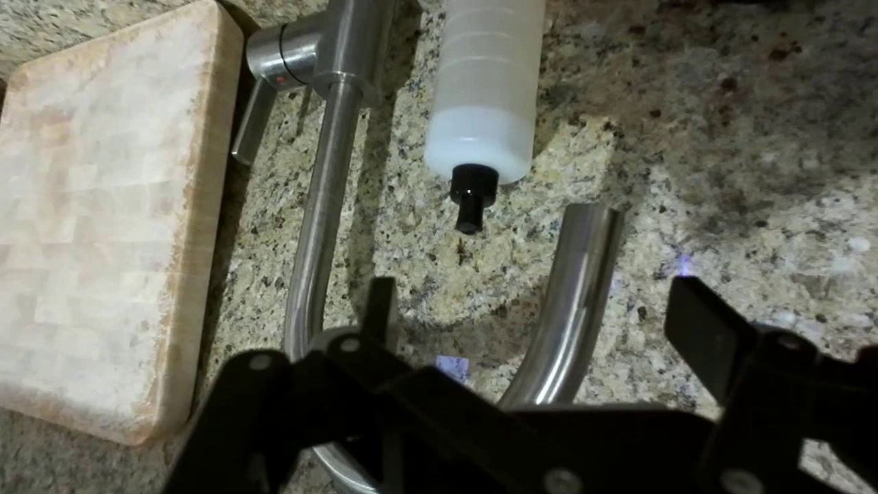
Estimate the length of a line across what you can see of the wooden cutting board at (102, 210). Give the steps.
Physical size ≈ 37.4 cm
Edges: (71, 427), (129, 27)
Apparent size = √((129 − 71)² + (427 − 27)²) = 404 px
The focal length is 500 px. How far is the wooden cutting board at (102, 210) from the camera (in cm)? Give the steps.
Depth = focal length × physical size ÷ apparent size = 500 × 37.4 ÷ 404 = 46.3 cm
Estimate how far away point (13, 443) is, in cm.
51.3
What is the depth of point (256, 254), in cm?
43.1
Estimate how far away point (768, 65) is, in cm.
28.8
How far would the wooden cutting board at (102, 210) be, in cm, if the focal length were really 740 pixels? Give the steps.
Depth = focal length × physical size ÷ apparent size = 740 × 37.4 ÷ 404 = 68.5 cm
